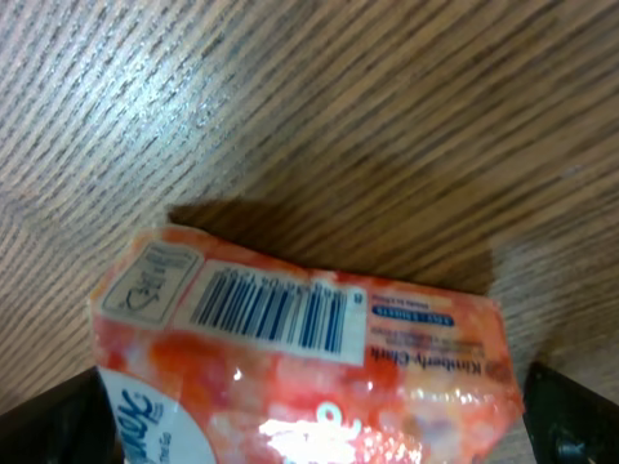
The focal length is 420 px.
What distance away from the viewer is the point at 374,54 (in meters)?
0.063

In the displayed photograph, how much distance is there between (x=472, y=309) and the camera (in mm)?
78

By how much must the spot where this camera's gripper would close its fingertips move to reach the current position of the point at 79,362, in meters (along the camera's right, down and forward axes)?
(-0.074, 0.006, 0.037)

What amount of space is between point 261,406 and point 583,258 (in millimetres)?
63

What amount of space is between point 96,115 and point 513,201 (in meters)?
0.078

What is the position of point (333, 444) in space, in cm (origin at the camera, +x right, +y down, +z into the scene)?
(0.4, 3.3, 6.5)

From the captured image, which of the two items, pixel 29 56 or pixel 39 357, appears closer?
pixel 29 56

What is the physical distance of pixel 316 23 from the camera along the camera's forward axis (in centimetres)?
6.3

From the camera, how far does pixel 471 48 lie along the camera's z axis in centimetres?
6.0

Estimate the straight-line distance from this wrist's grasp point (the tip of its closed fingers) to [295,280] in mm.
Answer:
31

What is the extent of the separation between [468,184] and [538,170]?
0.011 metres

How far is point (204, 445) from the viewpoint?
6.8 centimetres

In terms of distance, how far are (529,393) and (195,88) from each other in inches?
3.70

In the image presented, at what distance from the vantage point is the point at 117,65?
0.073 meters

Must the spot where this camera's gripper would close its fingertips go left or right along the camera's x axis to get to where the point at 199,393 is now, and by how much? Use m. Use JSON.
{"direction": "left", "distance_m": 0.020}

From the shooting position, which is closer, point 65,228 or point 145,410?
point 145,410

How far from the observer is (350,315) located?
0.072 meters

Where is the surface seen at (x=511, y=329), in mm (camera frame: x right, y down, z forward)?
(43, 21, 87)

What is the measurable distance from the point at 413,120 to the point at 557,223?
0.105ft

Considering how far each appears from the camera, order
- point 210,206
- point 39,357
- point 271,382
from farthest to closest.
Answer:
point 39,357 > point 210,206 > point 271,382

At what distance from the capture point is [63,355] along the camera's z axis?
0.131m

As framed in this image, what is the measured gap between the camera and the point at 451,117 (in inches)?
2.59

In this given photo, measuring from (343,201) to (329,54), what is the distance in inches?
1.03

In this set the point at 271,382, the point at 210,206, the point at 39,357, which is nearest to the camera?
the point at 271,382

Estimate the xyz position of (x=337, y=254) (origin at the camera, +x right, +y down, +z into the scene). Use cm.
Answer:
(0.6, 0.5, 8.6)

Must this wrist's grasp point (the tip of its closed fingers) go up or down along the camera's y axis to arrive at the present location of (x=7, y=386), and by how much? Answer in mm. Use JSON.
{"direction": "down", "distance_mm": 20}
